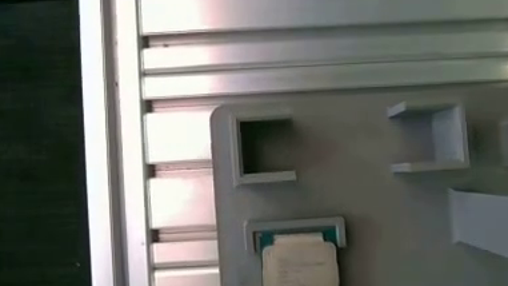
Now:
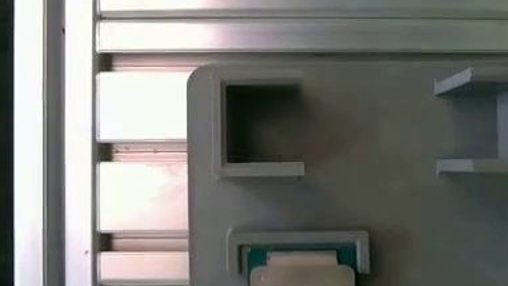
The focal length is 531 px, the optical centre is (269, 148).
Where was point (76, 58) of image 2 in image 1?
[128, 104]
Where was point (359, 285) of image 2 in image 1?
[339, 255]
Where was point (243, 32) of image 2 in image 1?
[248, 79]
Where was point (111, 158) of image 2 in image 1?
[155, 175]
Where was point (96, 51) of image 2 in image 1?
[142, 98]
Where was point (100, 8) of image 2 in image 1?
[144, 67]
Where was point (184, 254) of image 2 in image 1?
[213, 242]
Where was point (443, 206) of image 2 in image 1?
[397, 197]
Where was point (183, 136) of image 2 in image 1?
[208, 157]
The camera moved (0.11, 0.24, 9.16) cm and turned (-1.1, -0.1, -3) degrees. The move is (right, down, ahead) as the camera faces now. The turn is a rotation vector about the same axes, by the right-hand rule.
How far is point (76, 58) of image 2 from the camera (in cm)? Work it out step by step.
In image 1: (128, 104)
Lens distortion: small
Corrected for the turn = (128, 104) rotated by (1.1, 0.1, 3) degrees = (131, 86)
Disparity in x = 131 - 76 = 55 px
Pixels from centre = 131 - 269 = -138 px
Depth = (focal length * move right - pixels from centre * move ahead) / disparity = (531 * 0.11 - (-138) * 9.16) / 55 = (58.41 - (-1264.08)) / 55 = 1322.49 / 55 = 24.0 cm
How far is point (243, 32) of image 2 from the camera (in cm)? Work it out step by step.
In image 1: (248, 79)
Lens distortion: small
Corrected for the turn = (248, 79) rotated by (1.1, 0.1, 3) degrees = (253, 68)
Disparity in y = 68 - 32 = 36 px
Pixels from centre = 68 - 148 = -80 px
Depth = (focal length * move down - pixels from centre * move ahead) / disparity = (531 * 0.24 - (-80) * 9.16) / 36 = (127.44 - (-732.8)) / 36 = 860.24 / 36 = 23.9 cm
